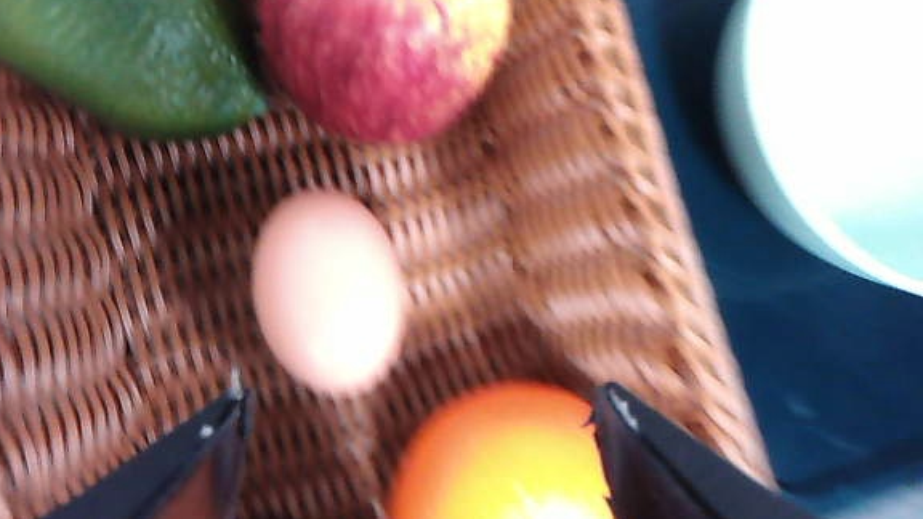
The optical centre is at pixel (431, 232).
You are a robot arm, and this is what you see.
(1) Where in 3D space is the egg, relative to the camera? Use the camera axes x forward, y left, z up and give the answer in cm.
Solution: [20.0, 2.8, -1.7]
